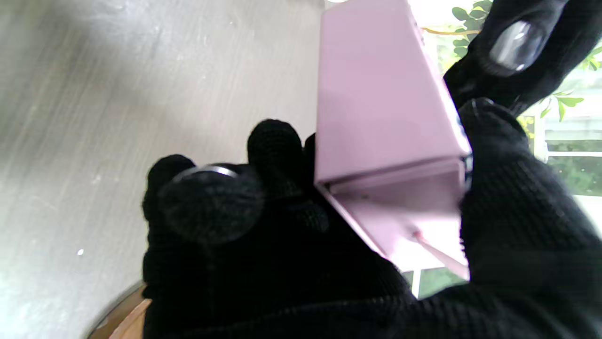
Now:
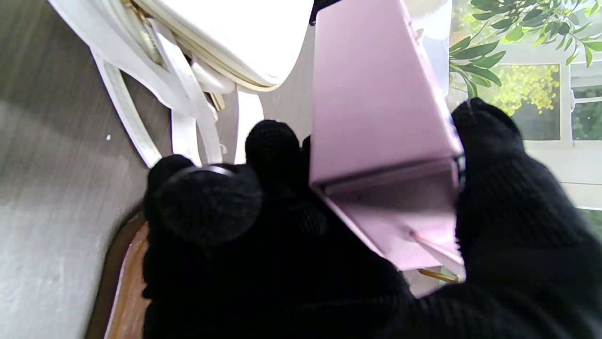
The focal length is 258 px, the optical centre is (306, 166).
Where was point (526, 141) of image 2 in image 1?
hidden
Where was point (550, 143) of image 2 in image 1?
hidden
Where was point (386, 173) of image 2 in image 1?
moved
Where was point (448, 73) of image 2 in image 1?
hidden
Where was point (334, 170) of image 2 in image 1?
moved
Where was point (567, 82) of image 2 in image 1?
[541, 134]
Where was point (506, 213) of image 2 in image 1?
on the gripper
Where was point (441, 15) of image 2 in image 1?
hidden
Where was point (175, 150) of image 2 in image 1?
hidden
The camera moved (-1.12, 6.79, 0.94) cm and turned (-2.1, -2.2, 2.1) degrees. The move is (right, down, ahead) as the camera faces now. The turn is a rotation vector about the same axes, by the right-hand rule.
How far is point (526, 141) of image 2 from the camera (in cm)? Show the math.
Match in image 1: hidden, so can't triangulate
Estimated depth ≈ 55.1 cm
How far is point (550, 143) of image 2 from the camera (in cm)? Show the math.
Match in image 1: hidden, so can't triangulate
Estimated depth ≈ 53.3 cm
